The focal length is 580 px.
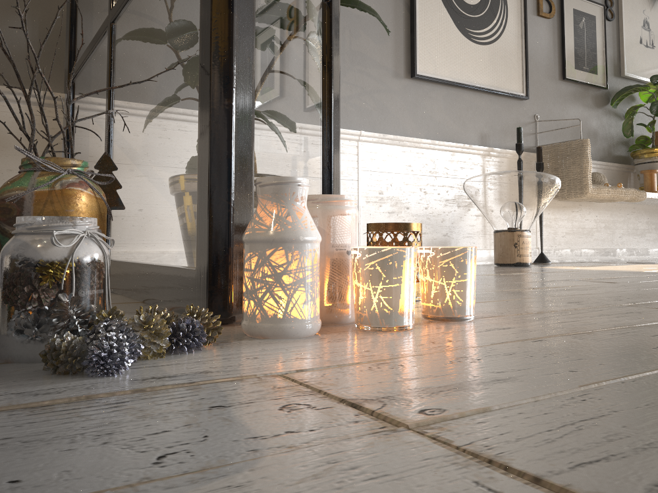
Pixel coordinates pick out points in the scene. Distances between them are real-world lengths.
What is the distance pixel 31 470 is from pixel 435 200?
8.57 feet

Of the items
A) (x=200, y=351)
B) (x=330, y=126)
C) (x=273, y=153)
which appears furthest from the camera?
(x=330, y=126)

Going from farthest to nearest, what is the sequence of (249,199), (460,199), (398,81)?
(460,199), (398,81), (249,199)

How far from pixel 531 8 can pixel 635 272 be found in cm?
181

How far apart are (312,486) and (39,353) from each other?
30 cm

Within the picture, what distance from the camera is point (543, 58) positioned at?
10.6ft

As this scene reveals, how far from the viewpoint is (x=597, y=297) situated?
113 cm

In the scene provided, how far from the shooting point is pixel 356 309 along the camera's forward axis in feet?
2.29

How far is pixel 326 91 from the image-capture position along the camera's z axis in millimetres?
1265

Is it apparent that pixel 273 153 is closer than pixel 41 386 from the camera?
No

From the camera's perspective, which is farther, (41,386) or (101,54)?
(101,54)

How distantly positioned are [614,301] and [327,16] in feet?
2.71

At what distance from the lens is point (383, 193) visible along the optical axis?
262 centimetres

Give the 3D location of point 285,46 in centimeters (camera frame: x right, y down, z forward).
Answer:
(-7, -34, 98)

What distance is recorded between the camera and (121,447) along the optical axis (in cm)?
30

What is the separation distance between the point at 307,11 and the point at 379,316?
27.7 inches

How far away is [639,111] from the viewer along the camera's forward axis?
3743 millimetres

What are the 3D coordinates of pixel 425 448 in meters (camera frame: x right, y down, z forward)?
(0.05, 0.10, 0.30)

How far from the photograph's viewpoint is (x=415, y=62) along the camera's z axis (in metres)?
2.68

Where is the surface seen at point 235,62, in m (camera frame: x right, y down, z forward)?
(-0.12, -0.24, 0.73)

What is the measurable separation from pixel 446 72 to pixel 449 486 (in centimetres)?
276

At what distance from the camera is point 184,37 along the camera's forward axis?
0.89m

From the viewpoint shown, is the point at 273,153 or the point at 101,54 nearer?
the point at 273,153
